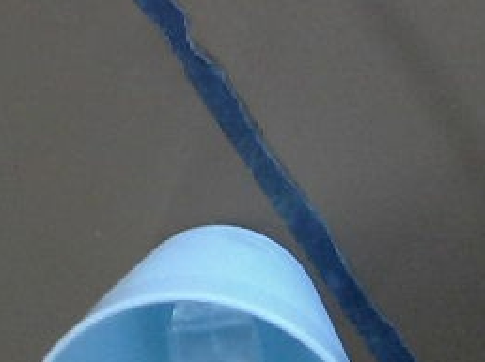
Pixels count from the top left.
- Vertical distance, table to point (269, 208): 0.0 cm
